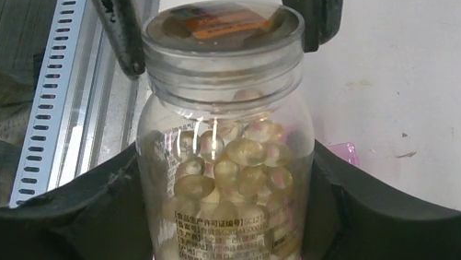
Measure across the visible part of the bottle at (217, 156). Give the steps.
True size ~ 4.7 cm
Edges: (139, 156), (311, 156)
Size in the image = 311 - 139 = 172 px
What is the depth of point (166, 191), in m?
0.09
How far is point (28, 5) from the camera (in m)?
1.44
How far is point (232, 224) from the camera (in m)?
0.09
